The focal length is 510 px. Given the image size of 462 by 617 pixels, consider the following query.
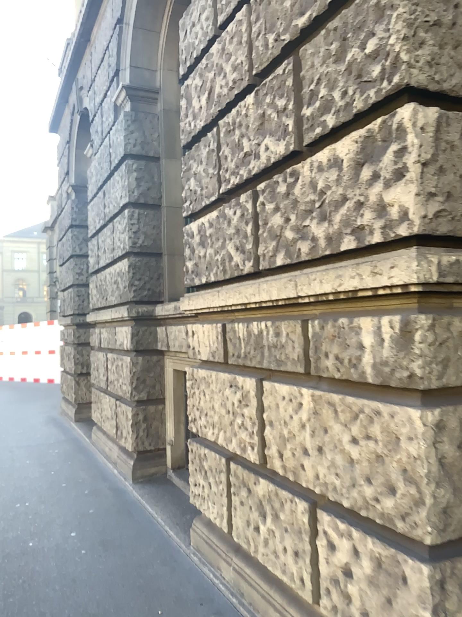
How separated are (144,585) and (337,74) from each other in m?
3.01

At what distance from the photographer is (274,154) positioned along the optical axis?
8.43 feet

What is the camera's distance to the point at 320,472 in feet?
7.27

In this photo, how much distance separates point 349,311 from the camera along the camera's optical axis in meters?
2.08

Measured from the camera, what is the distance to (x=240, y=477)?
296 centimetres

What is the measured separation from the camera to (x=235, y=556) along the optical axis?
3.03m

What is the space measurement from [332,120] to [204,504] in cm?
257

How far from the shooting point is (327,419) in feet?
6.98

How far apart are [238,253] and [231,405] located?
895mm

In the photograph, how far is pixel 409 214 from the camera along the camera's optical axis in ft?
5.80

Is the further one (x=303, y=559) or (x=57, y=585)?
(x=57, y=585)

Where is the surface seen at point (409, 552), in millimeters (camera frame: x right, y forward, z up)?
(618, 1776, -862)

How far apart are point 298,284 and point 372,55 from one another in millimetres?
962

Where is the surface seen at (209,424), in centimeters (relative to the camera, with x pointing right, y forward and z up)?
(-14, 340, -81)

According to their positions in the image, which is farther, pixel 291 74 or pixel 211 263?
pixel 211 263

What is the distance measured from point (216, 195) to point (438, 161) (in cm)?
171

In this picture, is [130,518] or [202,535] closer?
[202,535]

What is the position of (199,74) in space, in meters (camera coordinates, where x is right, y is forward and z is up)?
(-0.20, 3.44, 1.52)

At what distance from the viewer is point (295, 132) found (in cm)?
238

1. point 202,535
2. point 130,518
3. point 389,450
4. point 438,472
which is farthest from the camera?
point 130,518

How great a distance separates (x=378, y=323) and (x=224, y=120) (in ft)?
5.86

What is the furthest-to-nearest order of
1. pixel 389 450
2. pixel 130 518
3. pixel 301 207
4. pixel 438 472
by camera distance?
pixel 130 518, pixel 301 207, pixel 389 450, pixel 438 472

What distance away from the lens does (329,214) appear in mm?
2133
